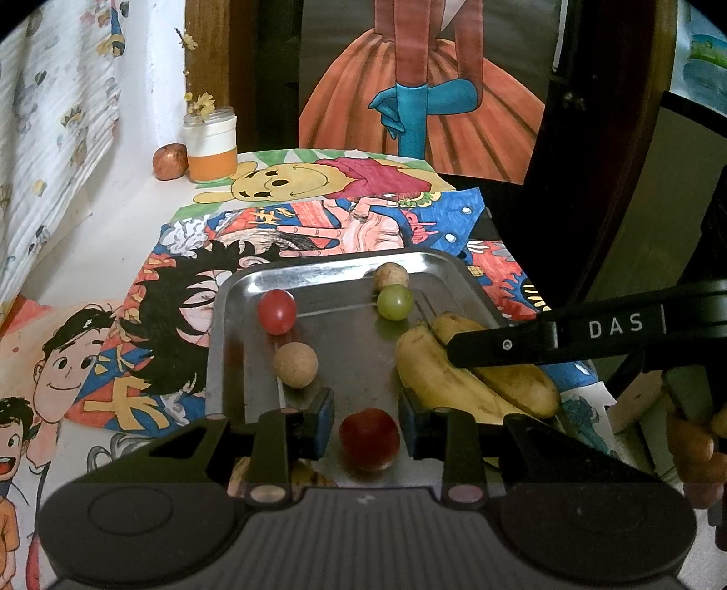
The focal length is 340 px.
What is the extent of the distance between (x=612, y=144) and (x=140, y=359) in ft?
3.03

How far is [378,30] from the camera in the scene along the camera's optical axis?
1.723 ft

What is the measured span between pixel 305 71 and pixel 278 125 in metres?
0.14

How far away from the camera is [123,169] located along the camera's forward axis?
14.73 inches

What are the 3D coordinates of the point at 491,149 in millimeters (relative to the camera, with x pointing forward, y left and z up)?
(731, -314, 415)

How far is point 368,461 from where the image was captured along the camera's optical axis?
15.1 centimetres

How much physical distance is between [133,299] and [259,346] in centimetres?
13.6

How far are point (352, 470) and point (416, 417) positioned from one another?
0.246ft

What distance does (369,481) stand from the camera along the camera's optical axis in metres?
0.16

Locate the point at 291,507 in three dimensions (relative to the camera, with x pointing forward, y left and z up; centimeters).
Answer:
(5.5, 1.4, -3.6)

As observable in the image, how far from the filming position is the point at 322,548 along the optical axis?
4.5 centimetres

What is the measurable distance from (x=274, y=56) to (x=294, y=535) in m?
0.80

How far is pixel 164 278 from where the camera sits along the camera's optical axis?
0.876 ft

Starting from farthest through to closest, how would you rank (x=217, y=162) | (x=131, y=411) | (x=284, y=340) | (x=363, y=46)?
(x=363, y=46)
(x=217, y=162)
(x=284, y=340)
(x=131, y=411)

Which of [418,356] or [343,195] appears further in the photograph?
[343,195]

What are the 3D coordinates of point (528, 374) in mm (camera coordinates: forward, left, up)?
(167, -89, -32)

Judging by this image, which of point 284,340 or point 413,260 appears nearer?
point 284,340

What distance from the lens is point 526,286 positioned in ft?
0.95

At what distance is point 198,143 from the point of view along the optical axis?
1.279ft

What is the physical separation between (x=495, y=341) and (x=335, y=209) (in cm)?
24.9

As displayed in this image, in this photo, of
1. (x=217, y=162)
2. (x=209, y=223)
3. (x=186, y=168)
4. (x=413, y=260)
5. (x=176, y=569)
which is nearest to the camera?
(x=176, y=569)

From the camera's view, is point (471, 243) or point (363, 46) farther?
point (363, 46)

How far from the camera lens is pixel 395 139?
2.332 ft
